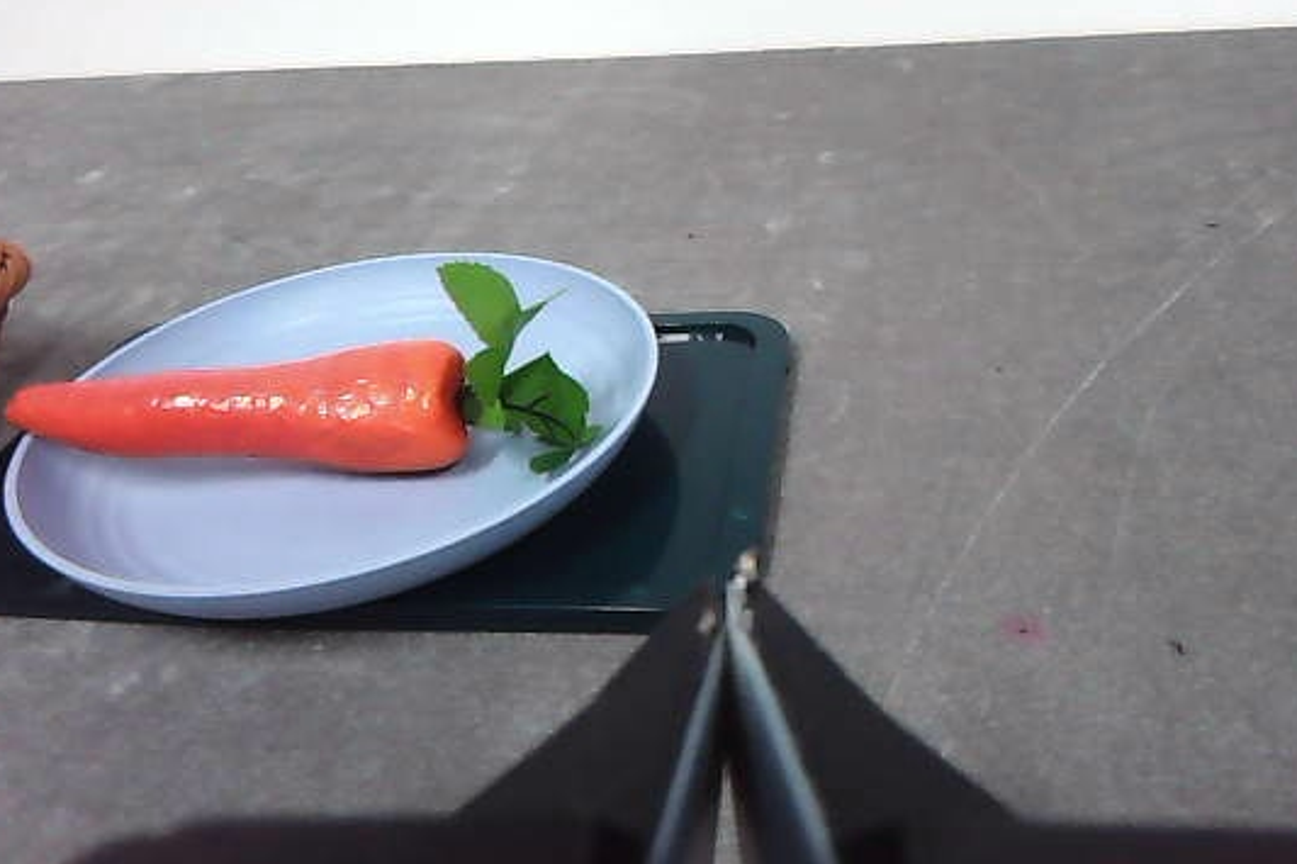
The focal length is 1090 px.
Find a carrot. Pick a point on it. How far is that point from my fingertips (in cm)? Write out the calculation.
Where the fingertips would meet: at (736, 659), depth ≈ 12.3 cm
Carrot: at (371, 410), depth ≈ 32.9 cm
Ahead = object depth − fingertip depth = 32.9 − 12.3 = 20.6 cm
Right of the fingertips ≈ -10.8 cm
Down from the fingertips ≈ -2.5 cm
Straight-line distance = √(ahead² + right² + down²) = √(20.6² + (-10.8)² + (-2.5)²) = 23.4 cm
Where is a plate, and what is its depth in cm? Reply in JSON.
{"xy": [203, 539], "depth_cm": 33.6}
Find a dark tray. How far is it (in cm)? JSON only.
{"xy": [663, 526], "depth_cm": 33.0}
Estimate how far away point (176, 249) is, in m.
0.55
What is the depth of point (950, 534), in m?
0.32
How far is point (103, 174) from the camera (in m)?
0.64
